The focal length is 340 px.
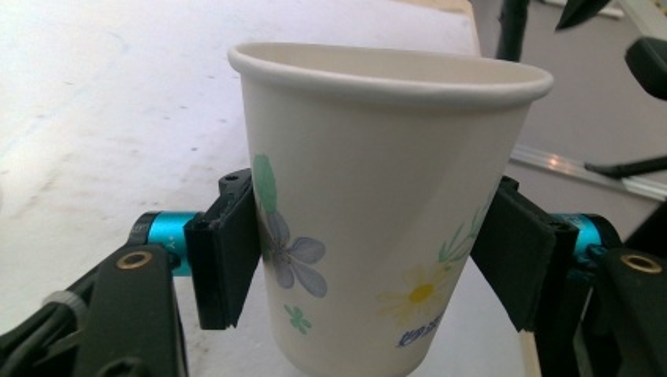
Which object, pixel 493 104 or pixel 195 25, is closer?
pixel 493 104

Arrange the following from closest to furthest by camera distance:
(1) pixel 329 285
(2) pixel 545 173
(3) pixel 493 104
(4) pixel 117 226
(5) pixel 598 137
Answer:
1. (3) pixel 493 104
2. (1) pixel 329 285
3. (4) pixel 117 226
4. (2) pixel 545 173
5. (5) pixel 598 137

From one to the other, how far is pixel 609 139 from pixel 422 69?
148.8 cm

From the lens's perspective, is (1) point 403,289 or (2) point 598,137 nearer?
(1) point 403,289

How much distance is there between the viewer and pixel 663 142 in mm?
1239

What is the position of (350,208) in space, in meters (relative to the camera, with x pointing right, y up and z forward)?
(0.003, -0.004, 0.062)

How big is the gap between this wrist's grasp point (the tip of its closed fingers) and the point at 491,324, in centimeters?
10.6

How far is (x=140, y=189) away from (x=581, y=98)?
1.685 metres

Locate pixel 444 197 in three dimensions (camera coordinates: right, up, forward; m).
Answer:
(0.020, -0.002, 0.062)

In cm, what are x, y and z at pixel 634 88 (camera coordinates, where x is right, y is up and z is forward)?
(132.8, 43.9, 149.4)

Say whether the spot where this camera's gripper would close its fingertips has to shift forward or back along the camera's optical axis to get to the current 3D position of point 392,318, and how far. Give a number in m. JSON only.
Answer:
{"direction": "back", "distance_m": 0.034}

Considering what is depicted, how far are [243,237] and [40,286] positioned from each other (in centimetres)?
13.9

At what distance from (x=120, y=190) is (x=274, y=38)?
20.3 cm

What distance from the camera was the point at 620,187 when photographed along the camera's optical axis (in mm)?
1081

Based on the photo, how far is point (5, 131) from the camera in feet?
0.698

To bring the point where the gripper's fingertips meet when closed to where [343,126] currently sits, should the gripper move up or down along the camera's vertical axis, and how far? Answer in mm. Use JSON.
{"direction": "up", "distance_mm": 17}

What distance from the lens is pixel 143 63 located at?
0.898ft

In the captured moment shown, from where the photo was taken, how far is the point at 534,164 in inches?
43.30

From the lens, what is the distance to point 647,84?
292mm

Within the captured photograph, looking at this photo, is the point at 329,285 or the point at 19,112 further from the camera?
the point at 19,112

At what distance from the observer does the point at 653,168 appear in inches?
40.76

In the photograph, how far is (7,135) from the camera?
0.211 metres

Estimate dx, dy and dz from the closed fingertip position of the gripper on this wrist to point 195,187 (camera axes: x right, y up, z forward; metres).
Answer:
(-0.091, 0.008, 0.088)

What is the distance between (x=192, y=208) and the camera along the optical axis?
0.630 ft

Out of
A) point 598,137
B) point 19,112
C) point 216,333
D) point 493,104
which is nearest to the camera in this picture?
point 493,104

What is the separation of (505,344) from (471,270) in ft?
0.127
